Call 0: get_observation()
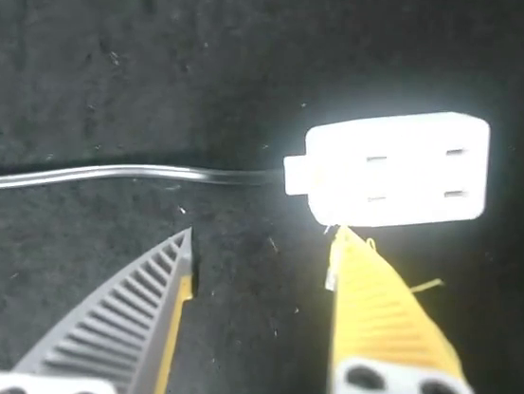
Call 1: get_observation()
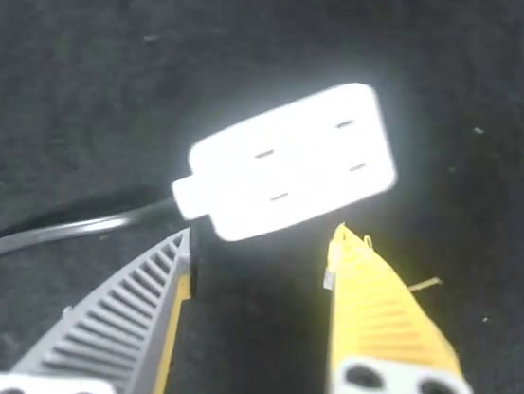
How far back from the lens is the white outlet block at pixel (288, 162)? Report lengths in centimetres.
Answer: Roughly 12.0 centimeters.
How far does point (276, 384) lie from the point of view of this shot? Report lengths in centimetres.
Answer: Roughly 15.5 centimeters.
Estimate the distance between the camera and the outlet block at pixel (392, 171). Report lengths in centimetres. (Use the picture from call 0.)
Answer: Roughly 12.7 centimeters.
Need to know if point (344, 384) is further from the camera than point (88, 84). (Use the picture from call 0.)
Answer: Nope.
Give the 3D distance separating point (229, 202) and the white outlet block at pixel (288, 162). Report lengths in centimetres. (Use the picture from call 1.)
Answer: Roughly 2.0 centimeters.
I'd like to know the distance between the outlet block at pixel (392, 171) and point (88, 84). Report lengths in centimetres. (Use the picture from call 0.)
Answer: Roughly 9.8 centimeters.
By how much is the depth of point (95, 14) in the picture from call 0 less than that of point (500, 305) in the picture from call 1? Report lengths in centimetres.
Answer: 3.5 centimeters.
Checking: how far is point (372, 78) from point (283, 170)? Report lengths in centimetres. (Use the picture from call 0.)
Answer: Roughly 4.2 centimeters.
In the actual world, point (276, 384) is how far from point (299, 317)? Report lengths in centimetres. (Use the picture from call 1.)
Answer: Roughly 2.6 centimeters.
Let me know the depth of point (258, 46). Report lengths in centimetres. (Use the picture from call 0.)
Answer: Roughly 13.5 centimeters.
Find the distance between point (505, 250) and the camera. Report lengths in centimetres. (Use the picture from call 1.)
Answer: Roughly 15.9 centimeters.
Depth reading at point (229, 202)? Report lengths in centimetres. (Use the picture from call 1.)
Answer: Roughly 12.1 centimeters.
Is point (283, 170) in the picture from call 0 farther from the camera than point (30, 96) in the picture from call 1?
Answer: Yep.
